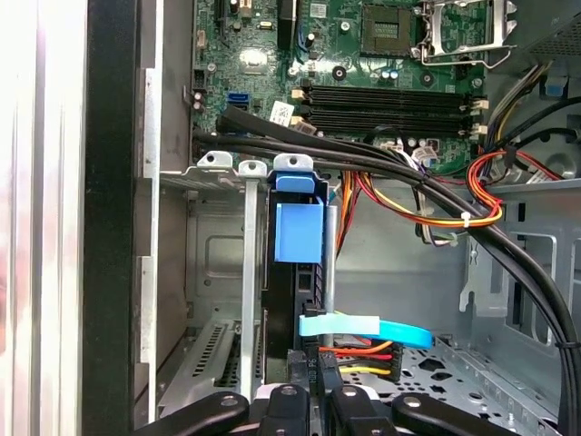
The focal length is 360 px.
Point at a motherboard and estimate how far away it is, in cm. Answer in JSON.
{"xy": [331, 68], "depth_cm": 29.7}
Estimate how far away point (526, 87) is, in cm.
29.0
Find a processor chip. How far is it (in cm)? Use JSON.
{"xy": [386, 24], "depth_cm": 29.7}
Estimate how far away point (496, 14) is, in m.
0.281
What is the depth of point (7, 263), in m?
0.306
